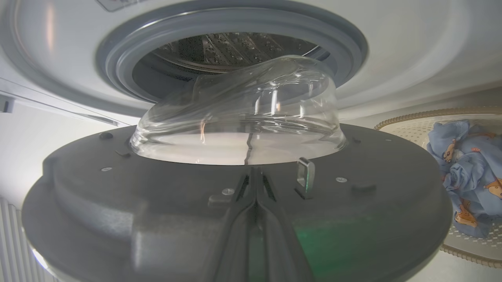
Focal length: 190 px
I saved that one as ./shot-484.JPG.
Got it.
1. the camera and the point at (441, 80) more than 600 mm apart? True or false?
false
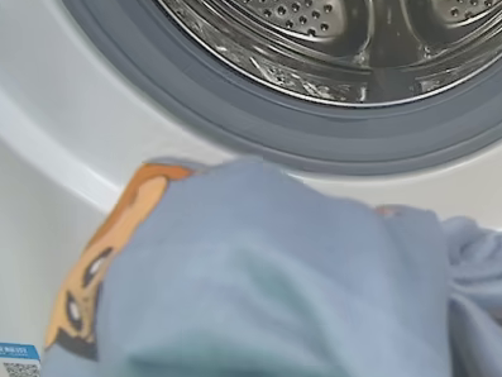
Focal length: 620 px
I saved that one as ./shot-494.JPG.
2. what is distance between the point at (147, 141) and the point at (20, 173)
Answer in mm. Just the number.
75
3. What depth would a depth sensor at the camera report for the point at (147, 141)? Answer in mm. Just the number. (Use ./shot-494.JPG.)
420
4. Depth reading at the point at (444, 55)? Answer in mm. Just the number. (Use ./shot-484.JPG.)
204
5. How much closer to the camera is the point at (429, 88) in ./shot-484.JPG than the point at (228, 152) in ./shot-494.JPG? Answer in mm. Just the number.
133
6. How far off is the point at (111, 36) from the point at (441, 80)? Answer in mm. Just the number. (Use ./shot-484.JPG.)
394
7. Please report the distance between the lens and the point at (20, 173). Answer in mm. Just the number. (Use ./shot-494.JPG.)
424
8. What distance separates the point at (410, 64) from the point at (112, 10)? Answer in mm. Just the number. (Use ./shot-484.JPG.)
302
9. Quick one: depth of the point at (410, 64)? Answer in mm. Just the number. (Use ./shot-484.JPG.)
225
